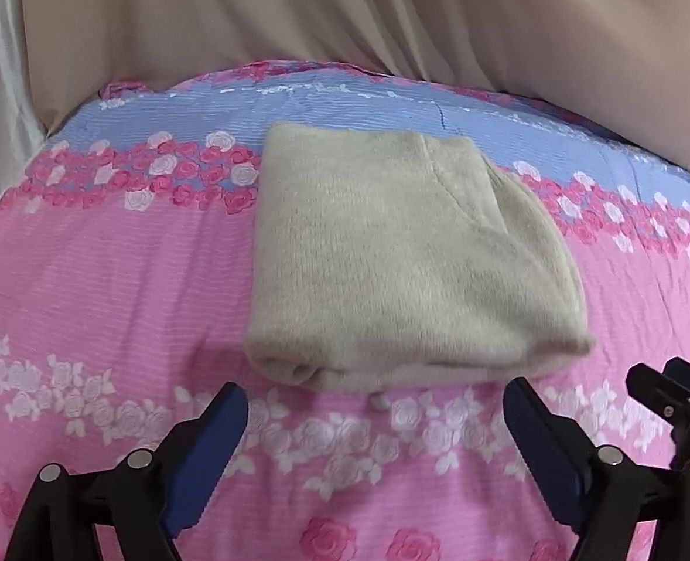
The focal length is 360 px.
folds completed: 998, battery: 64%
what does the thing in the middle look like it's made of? soft, fuzzy knit or fleece fabric
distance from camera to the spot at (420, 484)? 21.1 centimetres
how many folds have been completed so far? 998 folds
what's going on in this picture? a folded beige piece of fabric lies on a pink and blue floral sheet, with dark gripper fingers reaching in from the bottom corners.
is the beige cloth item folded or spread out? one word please folded
